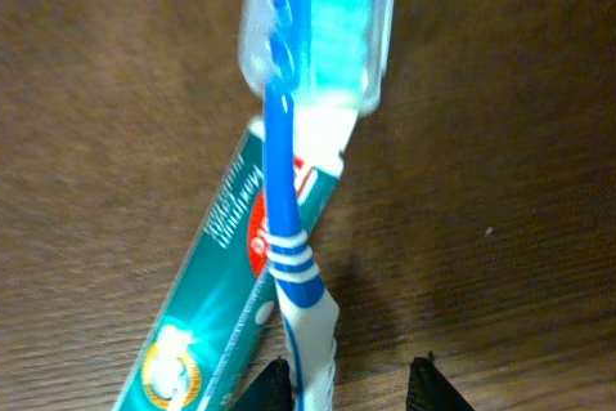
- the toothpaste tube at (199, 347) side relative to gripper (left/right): Left
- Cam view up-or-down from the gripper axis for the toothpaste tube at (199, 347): Up
